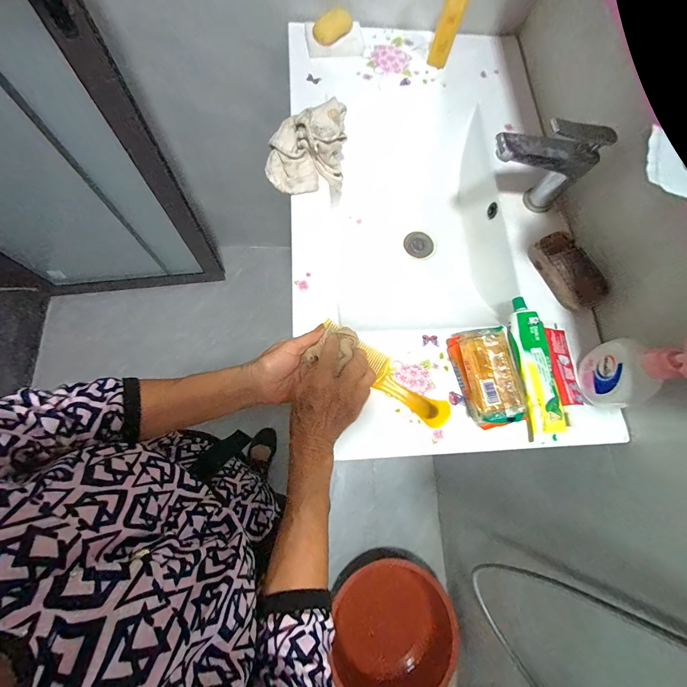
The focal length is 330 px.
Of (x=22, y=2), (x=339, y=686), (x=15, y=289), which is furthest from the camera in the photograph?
(x=15, y=289)

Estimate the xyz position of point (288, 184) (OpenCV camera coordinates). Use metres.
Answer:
(-0.089, -0.255, 0.529)

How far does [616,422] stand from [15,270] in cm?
166.6

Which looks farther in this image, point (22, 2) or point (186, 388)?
point (22, 2)

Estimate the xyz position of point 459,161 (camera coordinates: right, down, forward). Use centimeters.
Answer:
(23.7, -37.0, 67.0)

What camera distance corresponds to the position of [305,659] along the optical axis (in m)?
0.27

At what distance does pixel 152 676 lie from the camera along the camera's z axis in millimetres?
166

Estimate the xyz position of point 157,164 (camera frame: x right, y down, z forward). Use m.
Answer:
(-0.539, -0.521, 0.957)

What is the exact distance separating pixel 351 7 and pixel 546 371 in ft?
2.50

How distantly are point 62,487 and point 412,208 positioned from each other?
69.3cm

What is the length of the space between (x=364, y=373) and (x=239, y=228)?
3.449 feet

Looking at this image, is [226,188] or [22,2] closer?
[22,2]

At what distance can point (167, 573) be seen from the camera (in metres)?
0.21

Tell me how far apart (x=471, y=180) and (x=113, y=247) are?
116.7cm

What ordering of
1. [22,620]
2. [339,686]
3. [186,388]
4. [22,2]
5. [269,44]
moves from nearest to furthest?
[22,620] < [186,388] < [22,2] < [269,44] < [339,686]

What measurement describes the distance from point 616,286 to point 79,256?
58.58 inches

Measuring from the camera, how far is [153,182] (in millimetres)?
1004

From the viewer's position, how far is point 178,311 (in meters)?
1.31

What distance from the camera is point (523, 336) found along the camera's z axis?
1.547 ft

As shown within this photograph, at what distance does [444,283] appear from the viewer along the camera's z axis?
0.66m

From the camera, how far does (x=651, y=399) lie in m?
0.42

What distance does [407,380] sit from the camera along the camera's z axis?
18.11 inches

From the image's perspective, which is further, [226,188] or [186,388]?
[226,188]
